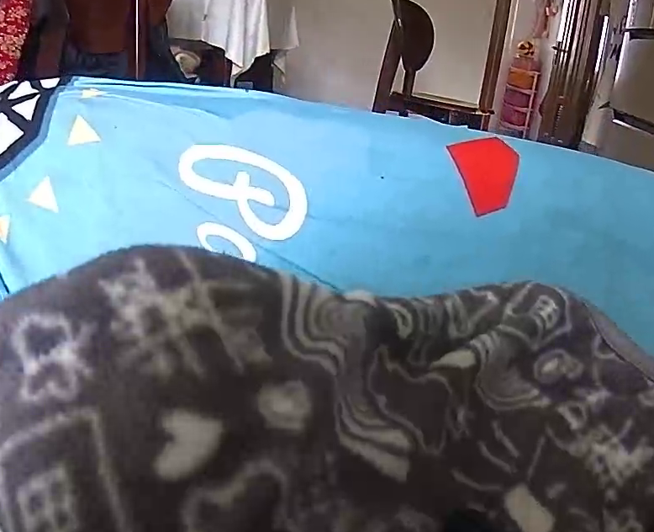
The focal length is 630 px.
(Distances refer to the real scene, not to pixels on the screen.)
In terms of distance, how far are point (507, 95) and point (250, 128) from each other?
434.3cm

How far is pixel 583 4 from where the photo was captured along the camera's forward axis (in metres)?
4.041

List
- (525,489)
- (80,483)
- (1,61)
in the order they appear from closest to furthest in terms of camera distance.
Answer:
(80,483) < (525,489) < (1,61)

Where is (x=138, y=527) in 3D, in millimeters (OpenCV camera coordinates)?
(-31, 42, 92)

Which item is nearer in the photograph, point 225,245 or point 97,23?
point 225,245

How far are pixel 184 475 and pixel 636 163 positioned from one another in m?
2.386

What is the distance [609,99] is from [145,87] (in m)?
2.546

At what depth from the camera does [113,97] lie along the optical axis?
15.22 inches

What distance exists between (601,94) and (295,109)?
2.602 metres

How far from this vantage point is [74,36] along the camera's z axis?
136.5cm

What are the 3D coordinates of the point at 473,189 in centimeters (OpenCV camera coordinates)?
(10.4, -5.6, 43.8)

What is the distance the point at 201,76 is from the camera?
1656 mm

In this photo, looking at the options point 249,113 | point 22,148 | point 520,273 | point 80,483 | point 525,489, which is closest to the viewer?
point 80,483

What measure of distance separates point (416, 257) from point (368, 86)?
3.637 metres

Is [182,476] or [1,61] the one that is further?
[1,61]

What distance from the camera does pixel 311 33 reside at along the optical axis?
3825mm

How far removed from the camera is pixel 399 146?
0.426m

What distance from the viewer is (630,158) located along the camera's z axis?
7.248 ft

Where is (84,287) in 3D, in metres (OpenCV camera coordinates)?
(-0.046, 0.003, 0.113)

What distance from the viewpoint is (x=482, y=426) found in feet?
0.529

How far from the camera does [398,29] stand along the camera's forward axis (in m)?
2.395
